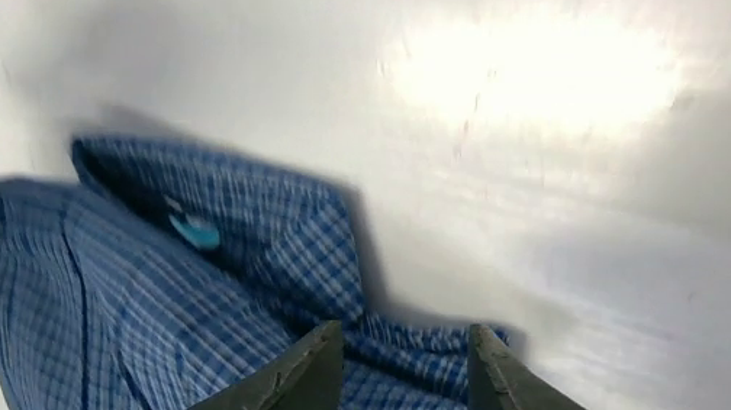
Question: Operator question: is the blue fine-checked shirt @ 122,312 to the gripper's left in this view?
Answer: yes

